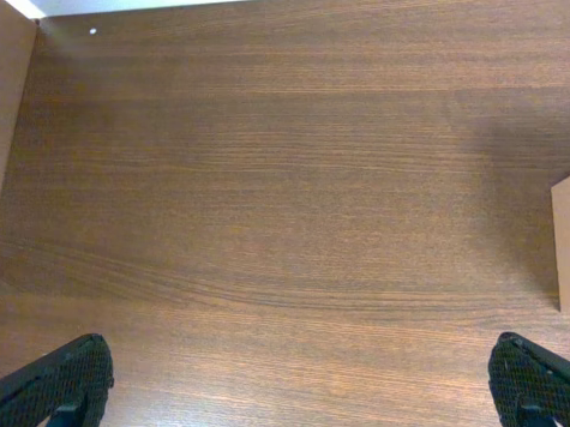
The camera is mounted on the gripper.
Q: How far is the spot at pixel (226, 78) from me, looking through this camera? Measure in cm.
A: Estimated at 53.2 centimeters.
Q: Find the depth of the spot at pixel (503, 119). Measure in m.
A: Close to 0.435 meters.
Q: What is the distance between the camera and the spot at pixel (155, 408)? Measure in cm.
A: Roughly 46.1 centimeters from the viewpoint.
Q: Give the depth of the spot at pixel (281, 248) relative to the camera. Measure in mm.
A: The depth is 466 millimeters.
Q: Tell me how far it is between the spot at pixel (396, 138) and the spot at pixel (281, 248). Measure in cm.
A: Around 19.1 centimeters, point to point.
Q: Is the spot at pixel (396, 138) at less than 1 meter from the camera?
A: yes
